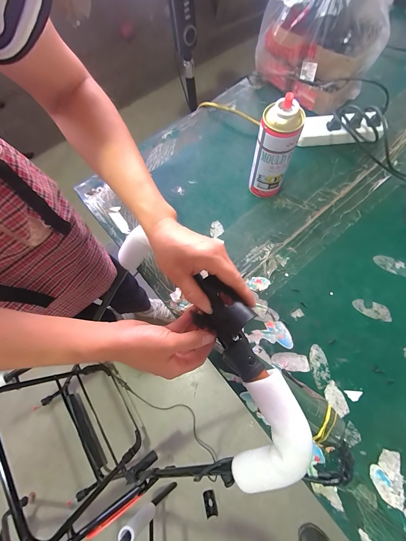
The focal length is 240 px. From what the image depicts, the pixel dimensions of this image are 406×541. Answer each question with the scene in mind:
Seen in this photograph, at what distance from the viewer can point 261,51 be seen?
53.4 centimetres

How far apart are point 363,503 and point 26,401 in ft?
4.047

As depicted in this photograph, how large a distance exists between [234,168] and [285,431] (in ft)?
1.541

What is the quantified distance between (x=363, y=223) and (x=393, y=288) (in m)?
0.135

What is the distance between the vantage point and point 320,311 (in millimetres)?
417

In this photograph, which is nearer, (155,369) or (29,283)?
(155,369)

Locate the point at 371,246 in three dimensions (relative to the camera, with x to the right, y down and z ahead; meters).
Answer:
(0.319, -0.045, 0.456)

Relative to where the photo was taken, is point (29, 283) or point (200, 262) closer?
point (200, 262)

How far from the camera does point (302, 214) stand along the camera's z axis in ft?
1.579

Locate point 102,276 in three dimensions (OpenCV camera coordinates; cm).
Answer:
(-28.4, 1.7, 67.7)

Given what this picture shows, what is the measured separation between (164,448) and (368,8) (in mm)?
1360

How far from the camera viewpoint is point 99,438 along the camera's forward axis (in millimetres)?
964

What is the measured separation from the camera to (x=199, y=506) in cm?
87.9

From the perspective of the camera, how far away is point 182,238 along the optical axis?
0.930 feet

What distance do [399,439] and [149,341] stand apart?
0.391 meters

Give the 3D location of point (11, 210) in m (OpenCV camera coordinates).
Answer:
(-0.331, -0.103, 0.416)

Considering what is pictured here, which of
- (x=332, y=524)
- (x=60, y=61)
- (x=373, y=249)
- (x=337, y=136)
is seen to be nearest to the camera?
(x=60, y=61)

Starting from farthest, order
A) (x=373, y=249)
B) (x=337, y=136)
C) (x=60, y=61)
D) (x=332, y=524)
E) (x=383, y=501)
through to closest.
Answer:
(x=332, y=524) > (x=337, y=136) > (x=373, y=249) > (x=383, y=501) > (x=60, y=61)

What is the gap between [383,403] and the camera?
0.364 meters

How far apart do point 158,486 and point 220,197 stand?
3.480ft

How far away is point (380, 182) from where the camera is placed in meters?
0.499

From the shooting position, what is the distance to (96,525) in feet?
1.675

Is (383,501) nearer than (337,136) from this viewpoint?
Yes
